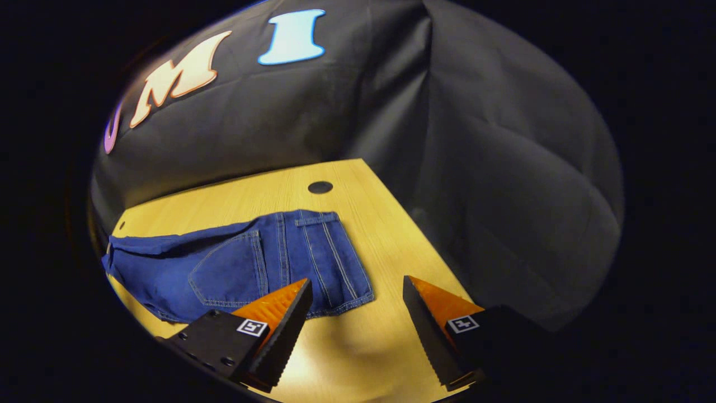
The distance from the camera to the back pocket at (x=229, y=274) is 17.1 centimeters.
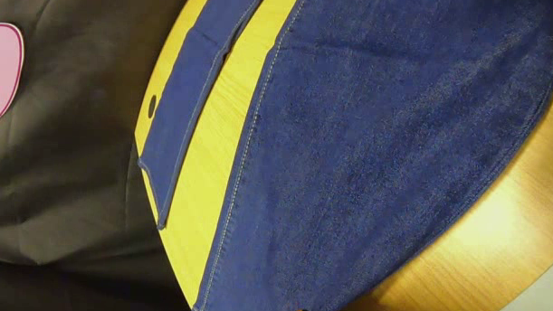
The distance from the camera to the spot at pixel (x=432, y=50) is 12.0 centimeters.
